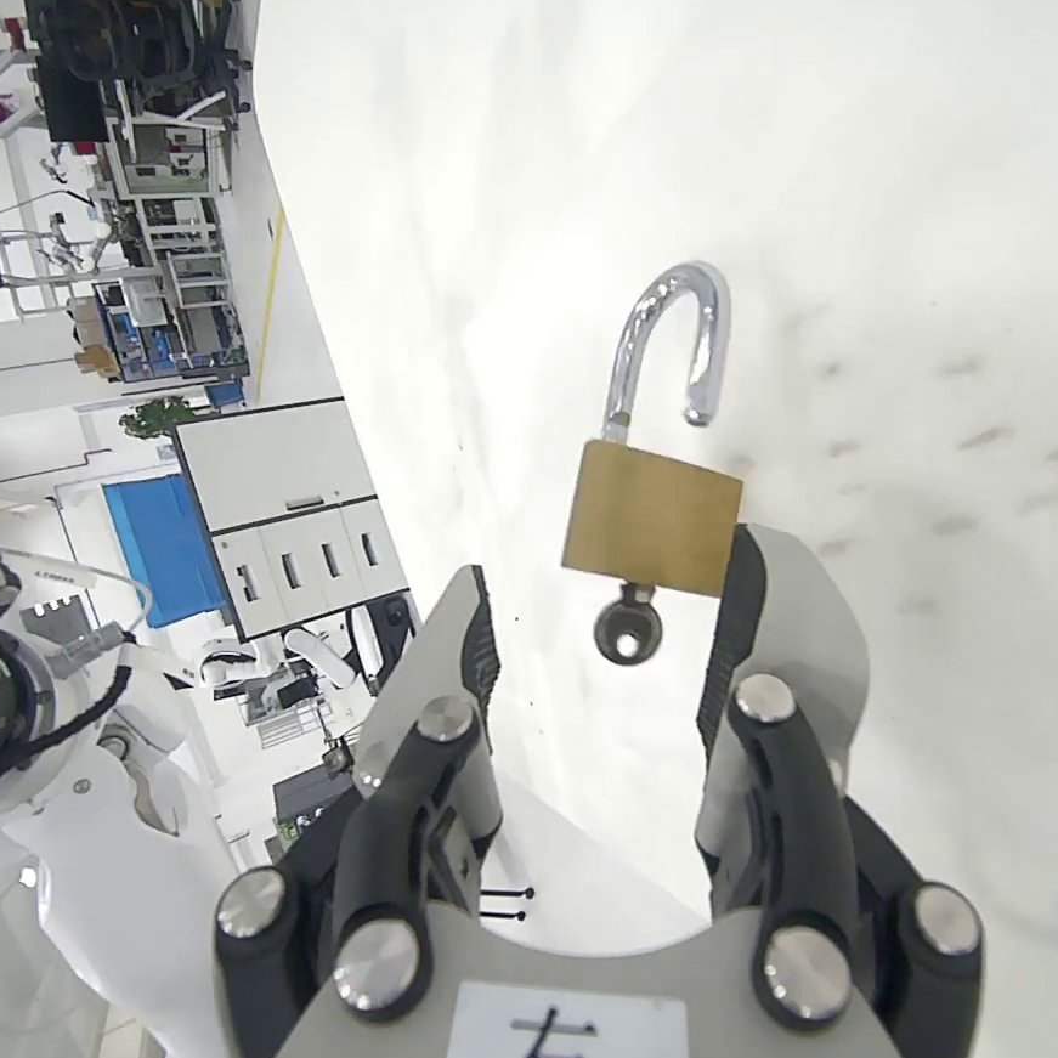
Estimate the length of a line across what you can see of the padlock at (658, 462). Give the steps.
Real size ≈ 3.5 cm
Endpoints: (585, 448), (730, 476)
Size in the image = √((730 - 585)² + (476 - 448)²) = 148 px
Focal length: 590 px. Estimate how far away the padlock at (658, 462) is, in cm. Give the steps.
Distance from the camera = focal length · real size / size in the image = 590 · 3.5 / 148 = 14.0 cm
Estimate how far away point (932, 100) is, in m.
0.094
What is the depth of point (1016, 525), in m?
0.105
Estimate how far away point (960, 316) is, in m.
0.101
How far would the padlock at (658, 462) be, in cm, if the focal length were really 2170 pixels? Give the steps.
Distance from the camera = focal length · real size / size in the image = 2170 · 3.5 / 148 = 51.3 cm
